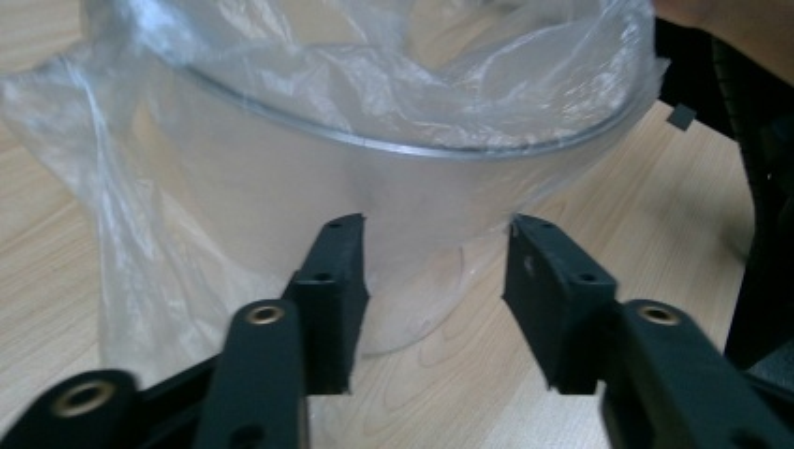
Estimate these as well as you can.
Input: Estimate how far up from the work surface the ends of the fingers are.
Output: I'd estimate 122 mm.
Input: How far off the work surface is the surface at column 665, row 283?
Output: Its height is 0 mm.
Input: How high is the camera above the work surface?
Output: The camera is at 215 mm.
